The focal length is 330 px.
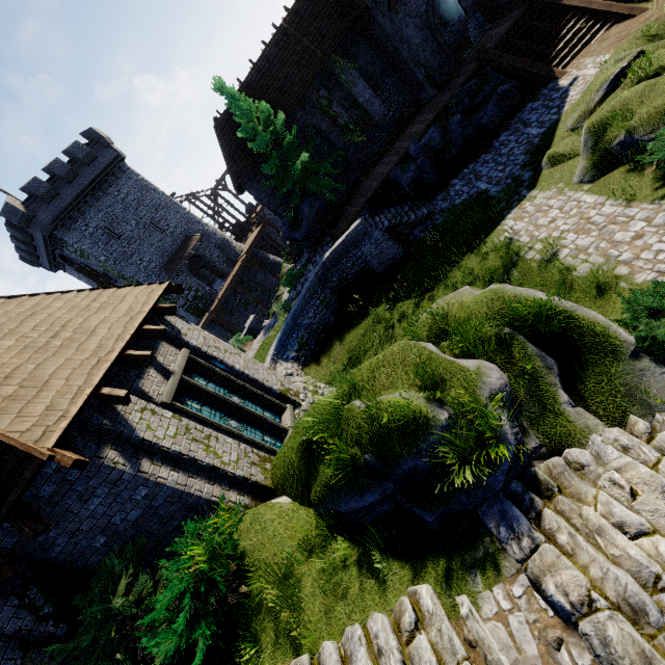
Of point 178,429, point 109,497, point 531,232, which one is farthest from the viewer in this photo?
point 531,232

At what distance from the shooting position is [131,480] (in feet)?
19.5

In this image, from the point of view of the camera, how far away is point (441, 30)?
24969 mm

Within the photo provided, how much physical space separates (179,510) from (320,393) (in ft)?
22.2

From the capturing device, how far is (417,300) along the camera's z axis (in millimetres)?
13734

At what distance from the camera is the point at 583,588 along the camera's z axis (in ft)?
12.2

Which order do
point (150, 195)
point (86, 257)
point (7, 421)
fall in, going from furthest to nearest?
1. point (150, 195)
2. point (86, 257)
3. point (7, 421)

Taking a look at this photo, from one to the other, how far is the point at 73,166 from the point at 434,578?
3925cm

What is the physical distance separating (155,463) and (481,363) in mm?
6261

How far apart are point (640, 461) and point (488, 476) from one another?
220 centimetres

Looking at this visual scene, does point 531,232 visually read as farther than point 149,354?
Yes

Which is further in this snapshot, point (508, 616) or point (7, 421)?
point (7, 421)

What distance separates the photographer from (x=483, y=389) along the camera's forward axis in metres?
5.29

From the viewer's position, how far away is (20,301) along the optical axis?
838 cm

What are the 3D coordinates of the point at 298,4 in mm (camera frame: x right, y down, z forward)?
(-2031, -19719, 20000)

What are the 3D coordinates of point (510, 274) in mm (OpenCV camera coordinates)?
(5669, -1835, 10578)

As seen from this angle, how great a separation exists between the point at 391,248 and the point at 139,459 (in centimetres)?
1391

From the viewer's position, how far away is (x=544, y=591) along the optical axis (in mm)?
3947

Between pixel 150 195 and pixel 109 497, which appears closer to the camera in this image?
pixel 109 497

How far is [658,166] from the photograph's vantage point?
823 cm

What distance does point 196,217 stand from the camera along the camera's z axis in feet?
118

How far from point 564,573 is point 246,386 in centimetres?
836

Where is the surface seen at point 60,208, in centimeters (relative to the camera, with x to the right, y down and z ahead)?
(-2320, -1060, 2839)
